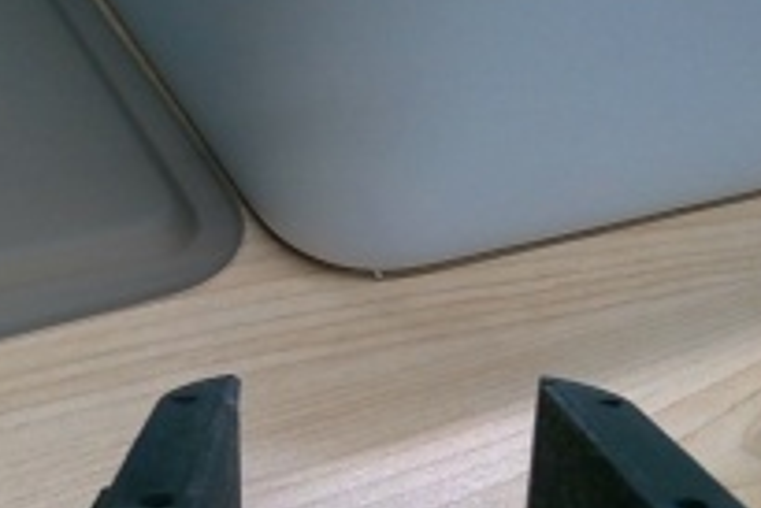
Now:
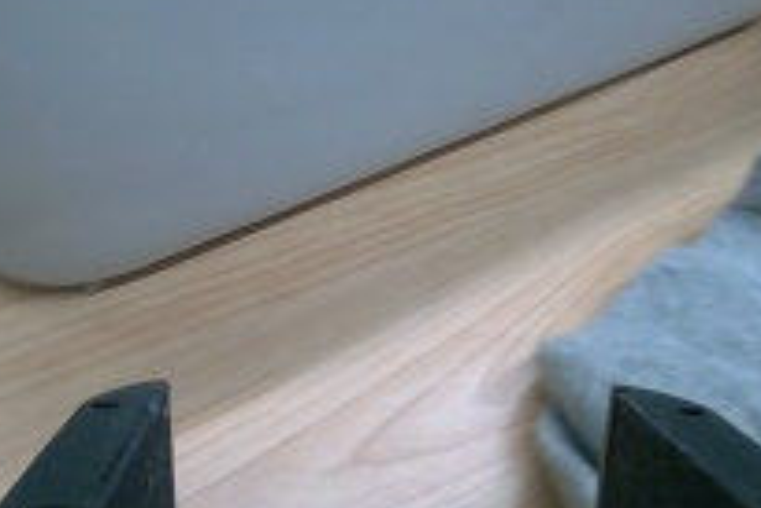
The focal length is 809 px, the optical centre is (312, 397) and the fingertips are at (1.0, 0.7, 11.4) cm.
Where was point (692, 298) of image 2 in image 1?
out of view
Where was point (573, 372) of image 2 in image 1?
out of view
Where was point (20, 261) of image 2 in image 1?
[328, 237]
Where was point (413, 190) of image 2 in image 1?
[660, 242]
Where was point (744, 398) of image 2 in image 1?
out of view
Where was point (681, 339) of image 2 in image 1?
out of view
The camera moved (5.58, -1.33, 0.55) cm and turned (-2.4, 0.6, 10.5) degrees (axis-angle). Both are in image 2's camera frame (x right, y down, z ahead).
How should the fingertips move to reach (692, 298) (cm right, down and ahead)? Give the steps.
Match in image 1: out of view, so can't triangulate
Estimated depth ≈ 17.3 cm
Right of the camera = (x - centre x) · depth / focal length = (692 - 312) · 17.3 / 809 = 8.1 cm
Down from the camera = (y - centre y) · depth / focal length = (298 - 397) · 17.3 / 809 = -2.1 cm
Offset = (right, down, depth) - fingertips = (8.1, -2.1, 17.3) - (1.0, 0.7, 11.4) = (7.1, -2.8, 5.9) cm
Between the fingers? no
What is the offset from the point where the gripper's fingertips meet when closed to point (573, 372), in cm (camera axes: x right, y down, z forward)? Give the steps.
Match in image 1: out of view, so can't triangulate
Estimated depth ≈ 15.6 cm
Right of the camera = (x - centre x) · depth / focal length = (573 - 312) · 15.6 / 809 = 5.0 cm
Down from the camera = (y - centre y) · depth / focal length = (372 - 397) · 15.6 / 809 = -0.5 cm
Offset = (right, down, depth) - fingertips = (5.0, -0.5, 15.6) - (1.0, 0.7, 11.4) = (4.0, -1.2, 4.2) cm
Between the fingers? no
